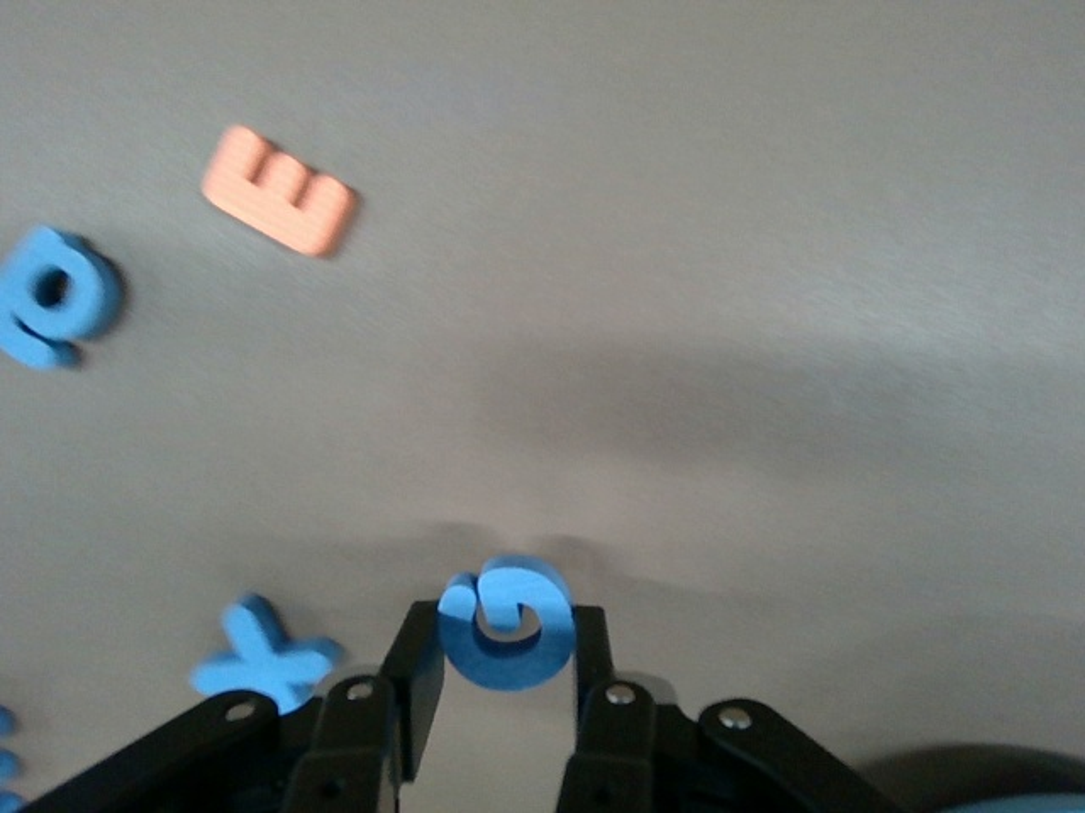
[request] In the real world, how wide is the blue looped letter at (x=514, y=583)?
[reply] I'd say 1.2 inches.
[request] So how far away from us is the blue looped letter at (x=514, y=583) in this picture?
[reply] 5.7 inches.
